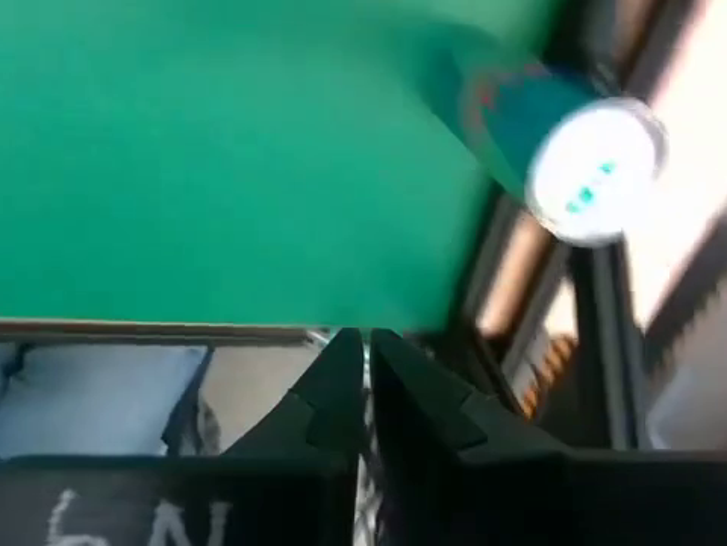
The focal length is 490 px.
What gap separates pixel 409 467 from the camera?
7.7 cm

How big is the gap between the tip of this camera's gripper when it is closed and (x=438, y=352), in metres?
0.30

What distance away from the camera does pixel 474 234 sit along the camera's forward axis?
355 mm

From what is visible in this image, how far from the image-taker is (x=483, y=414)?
0.07 meters

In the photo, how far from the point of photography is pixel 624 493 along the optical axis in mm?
36

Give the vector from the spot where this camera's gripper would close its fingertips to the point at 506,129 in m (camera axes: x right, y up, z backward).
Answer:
(0.053, 0.074, -0.088)

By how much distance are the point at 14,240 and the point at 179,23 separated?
17.4 cm

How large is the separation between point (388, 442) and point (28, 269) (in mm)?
317

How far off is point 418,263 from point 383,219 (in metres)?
0.05

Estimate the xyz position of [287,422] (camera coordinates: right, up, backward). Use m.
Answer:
(-0.010, -0.020, -0.064)

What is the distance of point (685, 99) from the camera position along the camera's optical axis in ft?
1.03

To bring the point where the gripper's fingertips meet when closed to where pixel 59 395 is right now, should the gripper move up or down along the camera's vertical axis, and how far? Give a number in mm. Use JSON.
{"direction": "down", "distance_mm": 84}

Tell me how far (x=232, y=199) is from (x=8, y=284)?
0.539ft

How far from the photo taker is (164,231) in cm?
31.1

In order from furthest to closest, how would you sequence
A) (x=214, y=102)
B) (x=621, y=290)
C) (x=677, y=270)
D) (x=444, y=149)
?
(x=677, y=270) > (x=444, y=149) > (x=214, y=102) > (x=621, y=290)

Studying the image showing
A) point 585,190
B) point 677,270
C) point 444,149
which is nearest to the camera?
point 585,190

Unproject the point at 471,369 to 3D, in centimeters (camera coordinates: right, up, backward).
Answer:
(7.7, -6.9, -36.2)

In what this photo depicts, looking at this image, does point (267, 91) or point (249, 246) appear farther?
point (249, 246)

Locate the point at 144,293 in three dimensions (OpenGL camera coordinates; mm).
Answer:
(-154, -14, -335)

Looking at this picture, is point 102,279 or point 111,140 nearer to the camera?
point 111,140

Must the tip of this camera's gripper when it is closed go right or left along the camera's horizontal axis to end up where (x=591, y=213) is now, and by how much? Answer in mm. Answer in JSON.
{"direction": "right", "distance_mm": 82}

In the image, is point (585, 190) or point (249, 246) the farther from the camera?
point (249, 246)

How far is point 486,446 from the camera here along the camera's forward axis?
0.06 meters

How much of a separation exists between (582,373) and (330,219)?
174mm

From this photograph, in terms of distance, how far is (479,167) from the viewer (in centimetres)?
32.4

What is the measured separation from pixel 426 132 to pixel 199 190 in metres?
0.14

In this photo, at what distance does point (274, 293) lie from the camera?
14.02 inches
